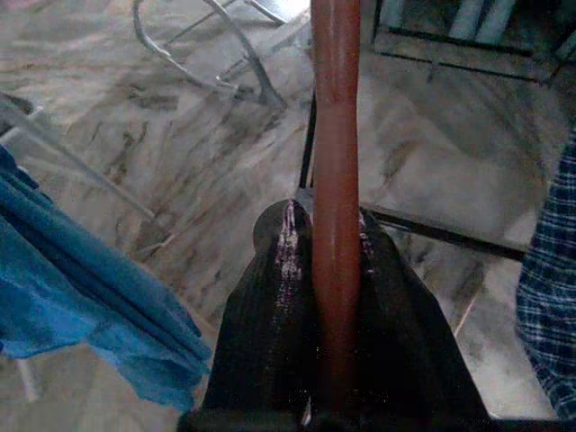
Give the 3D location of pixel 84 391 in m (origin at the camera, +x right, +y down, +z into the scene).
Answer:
(-0.381, 0.333, 0.677)

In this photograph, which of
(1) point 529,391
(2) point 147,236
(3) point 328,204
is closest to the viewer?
(3) point 328,204

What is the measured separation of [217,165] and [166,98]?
0.319m

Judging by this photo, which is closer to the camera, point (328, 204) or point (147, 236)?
point (328, 204)

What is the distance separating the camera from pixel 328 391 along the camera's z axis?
0.200 ft

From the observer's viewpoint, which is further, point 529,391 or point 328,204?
point 529,391

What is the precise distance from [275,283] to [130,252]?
2.803ft

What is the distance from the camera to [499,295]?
0.763 meters

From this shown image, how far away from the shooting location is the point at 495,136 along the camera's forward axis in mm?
989

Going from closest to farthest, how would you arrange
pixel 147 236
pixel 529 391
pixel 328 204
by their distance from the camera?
pixel 328 204 → pixel 529 391 → pixel 147 236

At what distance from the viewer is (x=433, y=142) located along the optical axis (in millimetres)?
983

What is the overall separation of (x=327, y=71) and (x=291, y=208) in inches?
1.15

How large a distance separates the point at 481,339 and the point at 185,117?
0.925m

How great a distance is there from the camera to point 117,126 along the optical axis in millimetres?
1042

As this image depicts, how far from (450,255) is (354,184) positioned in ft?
2.728

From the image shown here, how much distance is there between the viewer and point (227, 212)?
2.908 feet

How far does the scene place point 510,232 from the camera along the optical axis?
83.5 centimetres

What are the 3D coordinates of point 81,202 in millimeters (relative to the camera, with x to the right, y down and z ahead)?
(-517, -27, 907)

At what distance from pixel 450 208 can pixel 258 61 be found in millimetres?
598

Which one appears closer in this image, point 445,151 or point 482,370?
point 482,370

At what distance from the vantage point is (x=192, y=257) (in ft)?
2.708

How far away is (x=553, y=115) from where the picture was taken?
1.027 m

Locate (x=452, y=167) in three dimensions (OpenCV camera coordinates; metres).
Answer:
(0.420, -0.116, 0.934)
